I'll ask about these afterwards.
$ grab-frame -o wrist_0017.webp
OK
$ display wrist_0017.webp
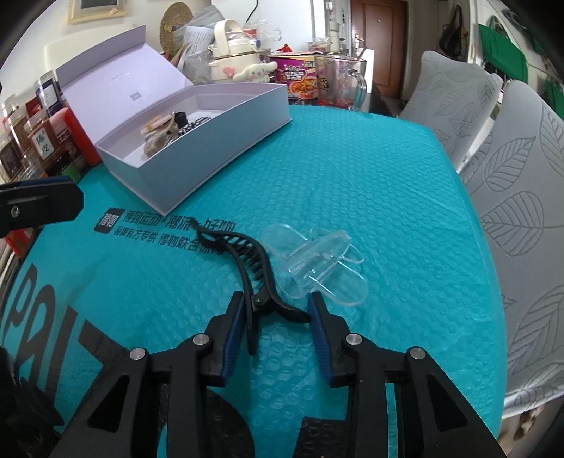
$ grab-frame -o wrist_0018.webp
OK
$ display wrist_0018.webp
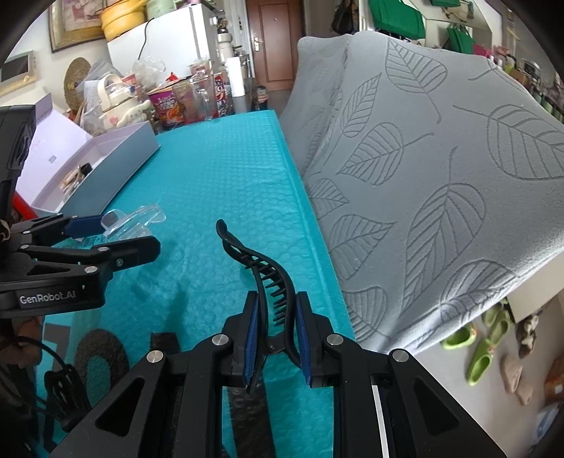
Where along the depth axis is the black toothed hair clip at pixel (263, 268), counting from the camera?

12.4 centimetres or so.

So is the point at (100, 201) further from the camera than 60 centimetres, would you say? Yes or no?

no

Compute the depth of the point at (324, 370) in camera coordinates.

It's roughly 6.4 centimetres from the lens.

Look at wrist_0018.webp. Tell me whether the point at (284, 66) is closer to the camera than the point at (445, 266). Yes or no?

no

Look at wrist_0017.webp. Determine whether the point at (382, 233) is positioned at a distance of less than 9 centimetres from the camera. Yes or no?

no

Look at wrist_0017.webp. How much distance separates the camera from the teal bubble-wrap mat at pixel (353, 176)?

19.3 centimetres.

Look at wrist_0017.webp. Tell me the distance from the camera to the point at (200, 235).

Looks like 16.2 centimetres.

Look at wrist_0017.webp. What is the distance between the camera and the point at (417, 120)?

That's 51.4 centimetres.

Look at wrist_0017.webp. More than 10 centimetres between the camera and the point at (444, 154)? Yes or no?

yes

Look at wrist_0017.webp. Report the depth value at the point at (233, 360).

Its depth is about 7.8 centimetres.

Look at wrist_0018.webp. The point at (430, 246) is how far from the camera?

The point at (430, 246) sits about 19.4 centimetres away.

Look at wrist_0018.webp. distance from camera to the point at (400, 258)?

Looks like 23.1 centimetres.

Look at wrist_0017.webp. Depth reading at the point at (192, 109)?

Maybe 34.8 centimetres.

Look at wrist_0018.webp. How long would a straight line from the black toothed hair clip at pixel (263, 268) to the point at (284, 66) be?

Roughly 397.4 centimetres.

